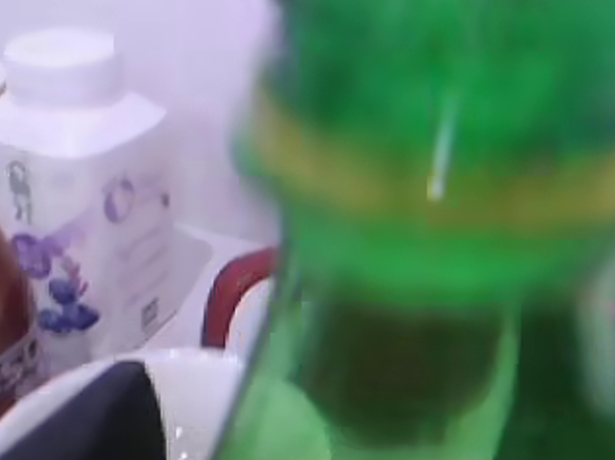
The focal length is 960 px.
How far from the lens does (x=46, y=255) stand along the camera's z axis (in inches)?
12.17

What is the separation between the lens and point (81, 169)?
0.963ft

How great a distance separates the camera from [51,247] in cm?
30.7

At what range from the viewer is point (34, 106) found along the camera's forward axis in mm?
306

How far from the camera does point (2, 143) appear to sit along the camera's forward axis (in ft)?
0.971

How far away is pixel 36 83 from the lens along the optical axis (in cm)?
30.2

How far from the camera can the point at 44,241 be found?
0.307 m
